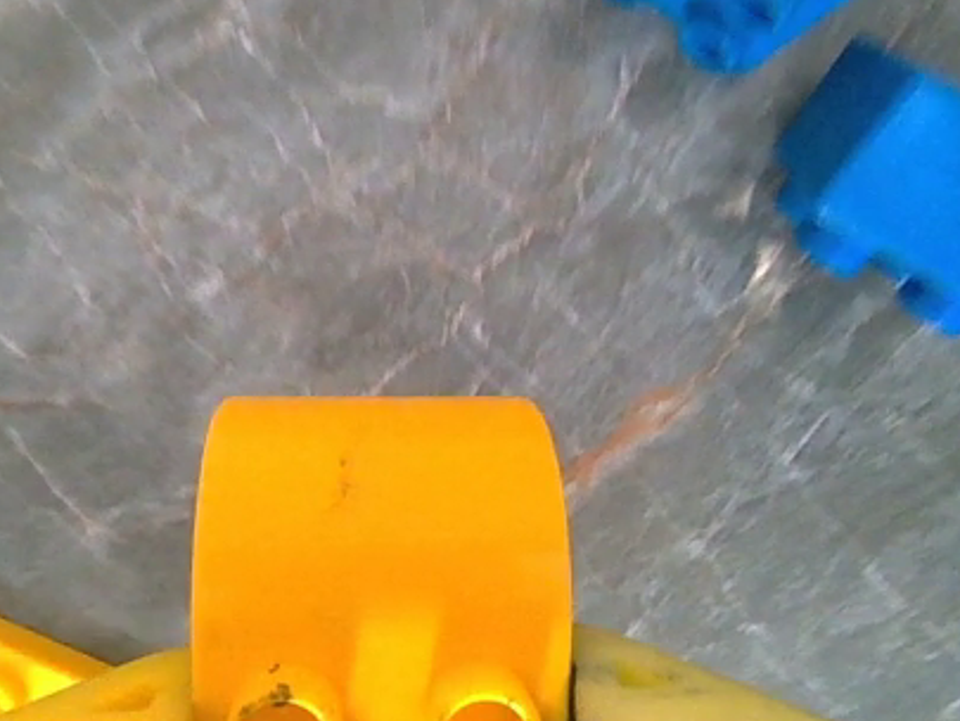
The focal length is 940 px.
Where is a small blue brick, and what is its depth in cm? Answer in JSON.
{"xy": [911, 183], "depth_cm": 10.8}
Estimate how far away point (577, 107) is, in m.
0.139
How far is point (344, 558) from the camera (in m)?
0.077
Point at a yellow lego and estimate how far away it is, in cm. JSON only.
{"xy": [385, 594], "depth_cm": 7.7}
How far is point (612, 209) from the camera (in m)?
0.139
